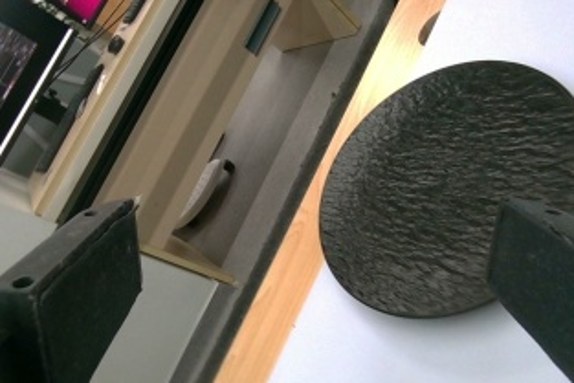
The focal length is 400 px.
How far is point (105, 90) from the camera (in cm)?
116.8
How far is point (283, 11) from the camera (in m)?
1.448
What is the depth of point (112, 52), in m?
1.271
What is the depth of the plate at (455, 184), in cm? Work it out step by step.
True size ≈ 19.9 cm
Opposite edges: (347, 288), (557, 83)
Size in the image = √((557 − 347)² + (288 − 83)²) = 293 px
Depth = focal length × true size ÷ size in the image = 400 × 19.9 ÷ 293 = 27.2 cm
